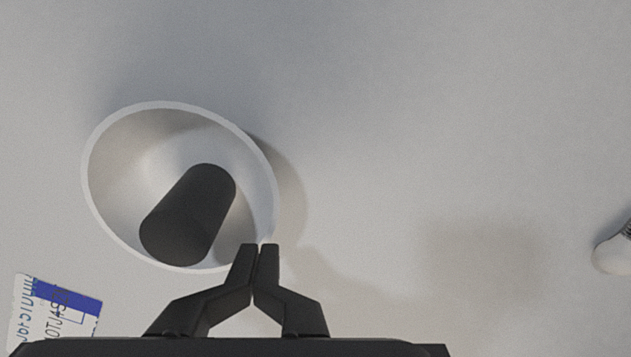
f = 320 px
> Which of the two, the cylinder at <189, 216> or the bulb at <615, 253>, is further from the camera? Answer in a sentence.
As for the cylinder at <189, 216> and the bulb at <615, 253>, the farther away is the bulb.
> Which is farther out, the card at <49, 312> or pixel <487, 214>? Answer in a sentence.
Between the card at <49, 312> and pixel <487, 214>, the more distant from the lens is the card at <49, 312>.
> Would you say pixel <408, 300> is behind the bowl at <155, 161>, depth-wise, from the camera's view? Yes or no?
yes
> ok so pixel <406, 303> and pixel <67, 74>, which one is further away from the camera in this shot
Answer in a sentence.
Of pixel <406, 303> and pixel <67, 74>, the more remote from the camera is pixel <406, 303>.
